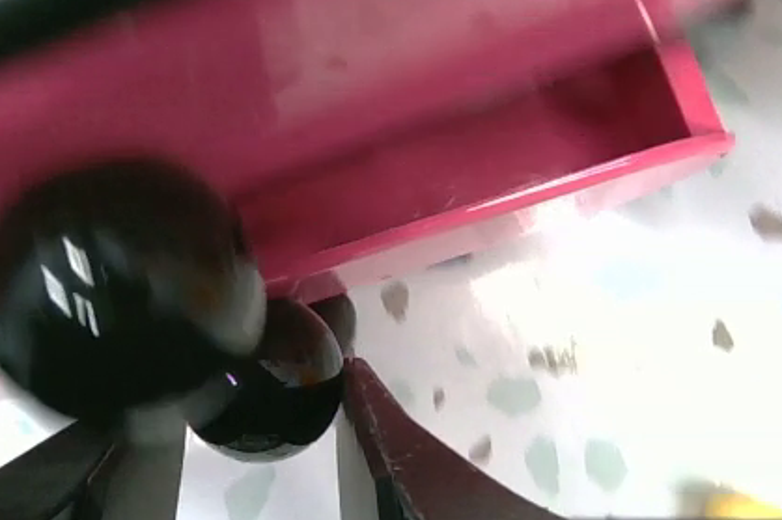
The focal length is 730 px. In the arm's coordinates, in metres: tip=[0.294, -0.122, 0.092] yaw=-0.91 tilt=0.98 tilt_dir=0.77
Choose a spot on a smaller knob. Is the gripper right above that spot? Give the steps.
Smaller knob: at (273, 369)
Where the gripper would land: (259, 381)
Error right in the image ≈ 0.007 m
Error up in the image ≈ 0.002 m
Image right, in the arm's axes = (cos(yaw), sin(yaw)) = (cos(-0.91), sin(-0.91)) = (0.614, -0.790)
Image up, in the arm's axes = (-sin(yaw), cos(yaw)) = (0.790, 0.614)
Move = error right * image right + error up * image up = 0.007 * (0.614, -0.790) + 0.002 * (0.790, 0.614) = (0.006, -0.004) m
New position = tip + move = (0.294, -0.122) + (0.006, -0.004) = (0.300, -0.126) m
Distance to move = sqrt(0.006^2 + (-0.004)^2) = 0.007 m
Lined up (within 0.02 m)? 0.007 < 0.02, so yes
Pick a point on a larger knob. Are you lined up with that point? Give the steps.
Larger knob: at (114, 289)
Where the gripper would land: (259, 381)
Error right in the image ≈ 0.002 m
Error up in the image ≈ 0.011 m
Image right, in the arm's axes = (cos(yaw), sin(yaw)) = (cos(-0.91), sin(-0.91)) = (0.614, -0.790)
Image up, in the arm's axes = (-sin(yaw), cos(yaw)) = (0.790, 0.614)
Move = error right * image right + error up * image up = 0.002 * (0.614, -0.790) + 0.011 * (0.790, 0.614) = (0.010, 0.005) m
New position = tip + move = (0.294, -0.122) + (0.010, 0.005) = (0.304, -0.117) m
Distance to move = sqrt(0.010^2 + 0.005^2) = 0.011 m
Lined up (within 0.02 m)? 0.011 < 0.02, so yes
